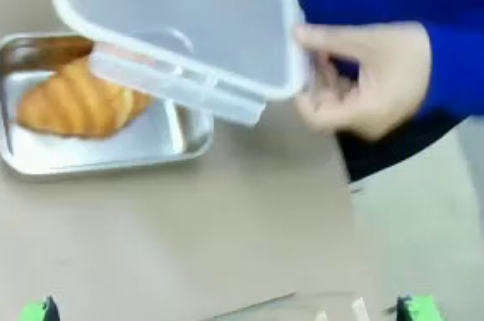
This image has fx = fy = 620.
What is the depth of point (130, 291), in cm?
52.0
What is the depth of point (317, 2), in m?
0.660
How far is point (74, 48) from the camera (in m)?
0.548
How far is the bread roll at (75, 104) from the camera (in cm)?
55.1
